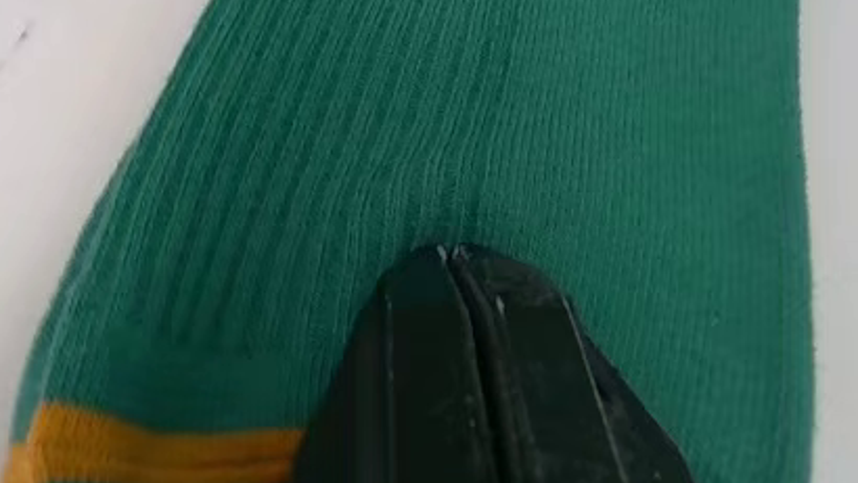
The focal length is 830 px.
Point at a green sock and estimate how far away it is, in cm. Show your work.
Position in the image: (499, 24)
Edge pixels: (137, 141), (806, 227)
Span in pixels = √((806 − 137)² + (227 − 141)²) = 675 px
True span ≈ 8.5 cm
Distance from the camera = focal length × true span / span in pixels = 830 × 8.5 / 675 = 10.5 cm
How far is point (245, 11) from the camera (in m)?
0.105
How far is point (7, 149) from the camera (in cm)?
10.7
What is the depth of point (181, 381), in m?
0.083
